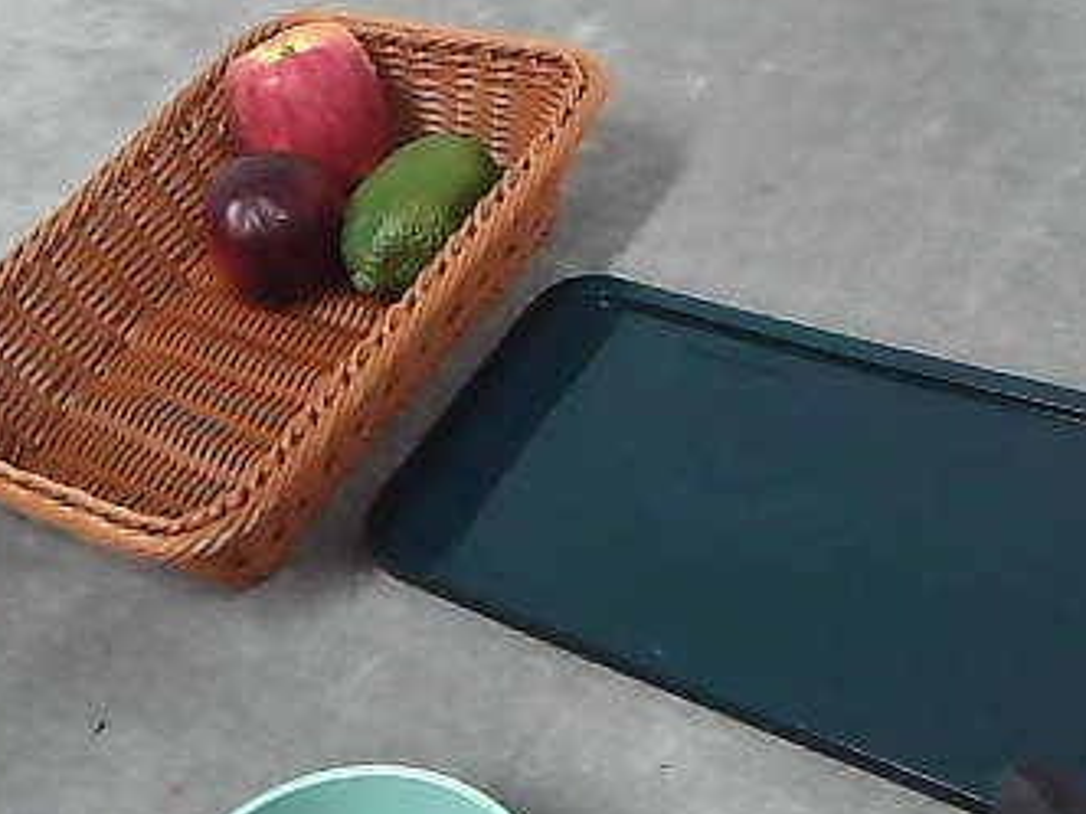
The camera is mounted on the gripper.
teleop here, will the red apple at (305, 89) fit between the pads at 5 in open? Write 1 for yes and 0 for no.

1

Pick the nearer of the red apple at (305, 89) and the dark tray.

dark tray

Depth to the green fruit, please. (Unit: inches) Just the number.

22.9

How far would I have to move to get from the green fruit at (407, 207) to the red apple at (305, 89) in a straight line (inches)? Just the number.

3.4

